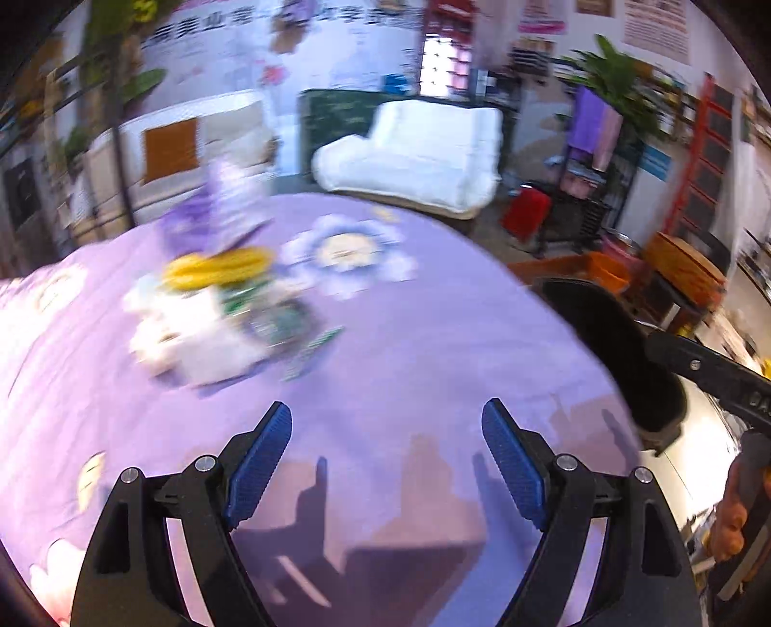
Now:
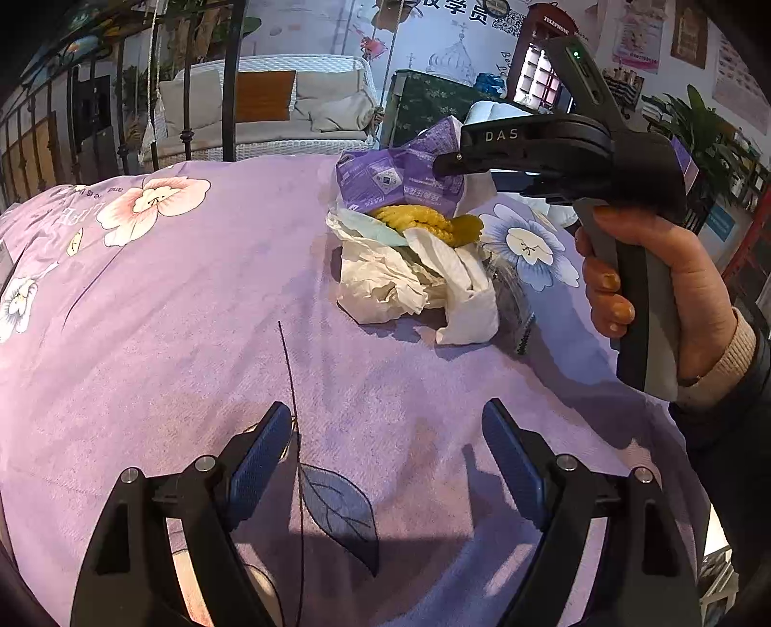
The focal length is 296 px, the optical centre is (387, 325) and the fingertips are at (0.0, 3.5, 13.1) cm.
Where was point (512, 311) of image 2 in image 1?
[275, 336]
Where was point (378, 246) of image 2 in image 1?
[149, 307]
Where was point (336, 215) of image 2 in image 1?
[135, 285]
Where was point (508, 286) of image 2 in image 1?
[265, 313]
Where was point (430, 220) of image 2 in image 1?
[185, 269]
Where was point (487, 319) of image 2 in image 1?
[226, 354]
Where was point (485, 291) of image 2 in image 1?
[203, 332]
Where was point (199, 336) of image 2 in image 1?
[63, 406]
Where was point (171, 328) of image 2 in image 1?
[52, 401]
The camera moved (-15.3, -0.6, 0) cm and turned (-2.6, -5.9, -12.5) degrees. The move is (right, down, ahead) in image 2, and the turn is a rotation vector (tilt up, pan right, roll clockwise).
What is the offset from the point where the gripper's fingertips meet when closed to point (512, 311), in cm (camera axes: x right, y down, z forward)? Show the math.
Match in image 1: (275, 336)
Lens distortion: small
With the camera's turn undone = (275, 336) rotated by (2.6, 5.9, 12.5) degrees = (310, 302)
Parallax in x = 310 - 512 = -202 px
Pixels from centre = 310 - 387 = -77 px
Depth = (focal length * move right - pixels from centre * move ahead) / parallax = (296 * (-15.3) - (-77) * 0) / (-202) = (-4528.8 - 0) / (-202) = -4528.8 / (-202) = 22.4 cm
Right of the camera: about 10.2 cm
Down from the camera: about -1.1 cm
Offset = (right, down, depth) - fingertips = (10.2, -1.1, 22.4) - (0.0, 3.5, 13.1) = (10.2, -4.6, 9.3) cm
Between the fingers? no
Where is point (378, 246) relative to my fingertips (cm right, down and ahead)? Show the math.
Match in image 1: (149, 307)
Lens distortion: too large to triangulate
Estimated depth: about 18.1 cm
Right of the camera = (x - centre x) * depth / focal length = (378 - 387) * 18.1 / 296 = -0.6 cm
Down from the camera = (y - centre y) * depth / focal length = (246 - 325) * 18.1 / 296 = -4.8 cm
Offset = (right, down, depth) - fingertips = (-0.6, -4.8, 18.1) - (0.0, 3.5, 13.1) = (-0.6, -8.3, 5.0) cm
Between the fingers? no
